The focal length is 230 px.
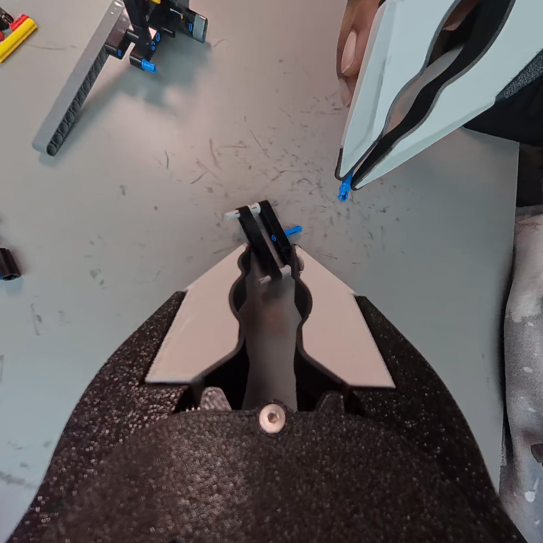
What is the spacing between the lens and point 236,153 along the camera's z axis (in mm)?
173

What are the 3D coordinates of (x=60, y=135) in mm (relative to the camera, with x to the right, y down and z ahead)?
(-131, -84, 141)

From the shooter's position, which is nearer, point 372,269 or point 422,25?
point 422,25

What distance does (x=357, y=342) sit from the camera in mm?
75

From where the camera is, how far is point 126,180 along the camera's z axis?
14.9cm

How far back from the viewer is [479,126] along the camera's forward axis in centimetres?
24.0

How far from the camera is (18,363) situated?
0.377ft

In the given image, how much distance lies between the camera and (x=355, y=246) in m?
0.178

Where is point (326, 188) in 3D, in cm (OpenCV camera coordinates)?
(4.5, -6.7, 18.4)

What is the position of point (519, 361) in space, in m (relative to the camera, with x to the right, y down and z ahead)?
(0.177, 0.065, 0.163)

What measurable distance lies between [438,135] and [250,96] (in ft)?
0.489

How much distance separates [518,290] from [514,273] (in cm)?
2.7

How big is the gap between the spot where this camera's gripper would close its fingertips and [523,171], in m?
0.458

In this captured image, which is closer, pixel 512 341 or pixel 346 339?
pixel 346 339

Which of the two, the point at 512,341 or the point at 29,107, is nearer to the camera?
the point at 29,107

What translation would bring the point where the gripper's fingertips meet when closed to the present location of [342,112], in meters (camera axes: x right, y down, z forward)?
(0.065, -0.131, 0.055)

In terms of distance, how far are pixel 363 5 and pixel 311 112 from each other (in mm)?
96

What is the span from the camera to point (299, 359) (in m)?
0.073

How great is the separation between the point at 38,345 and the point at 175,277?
7.4 cm

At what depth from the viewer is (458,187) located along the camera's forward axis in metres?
0.219

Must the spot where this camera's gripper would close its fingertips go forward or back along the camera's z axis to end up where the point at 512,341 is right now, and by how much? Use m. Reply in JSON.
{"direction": "forward", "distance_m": 0.018}

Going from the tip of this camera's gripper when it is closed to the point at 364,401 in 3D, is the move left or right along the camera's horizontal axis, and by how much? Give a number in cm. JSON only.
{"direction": "right", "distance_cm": 2.4}

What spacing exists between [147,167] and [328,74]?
0.189 meters

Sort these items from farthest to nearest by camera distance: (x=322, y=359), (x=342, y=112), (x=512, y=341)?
(x=342, y=112)
(x=512, y=341)
(x=322, y=359)

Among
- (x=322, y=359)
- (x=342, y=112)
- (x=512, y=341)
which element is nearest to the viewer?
(x=322, y=359)

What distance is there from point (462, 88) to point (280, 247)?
11.2cm

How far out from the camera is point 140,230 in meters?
0.144
